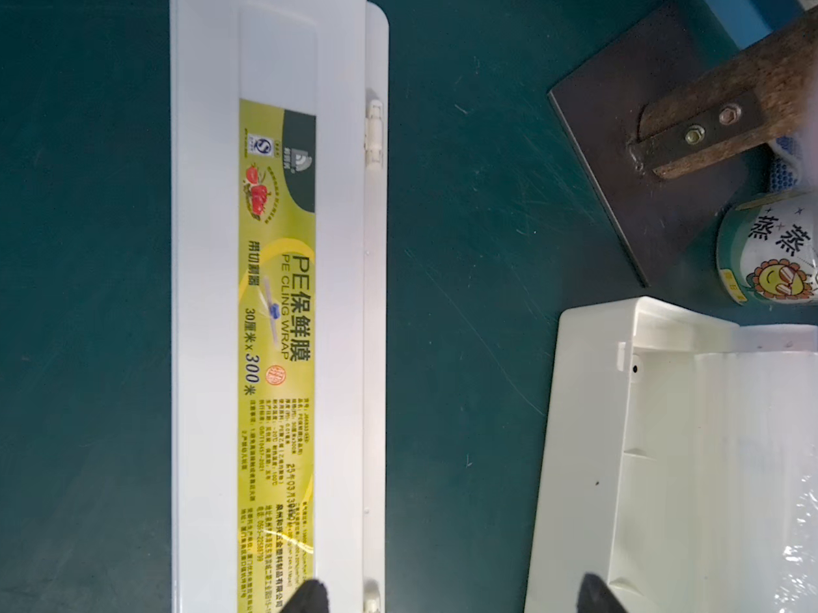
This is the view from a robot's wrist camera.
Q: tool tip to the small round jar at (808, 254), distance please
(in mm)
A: 316 mm
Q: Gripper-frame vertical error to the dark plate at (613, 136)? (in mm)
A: up by 68 mm
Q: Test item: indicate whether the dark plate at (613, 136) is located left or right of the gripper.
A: right
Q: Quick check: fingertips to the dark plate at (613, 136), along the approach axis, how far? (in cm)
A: 25.3 cm
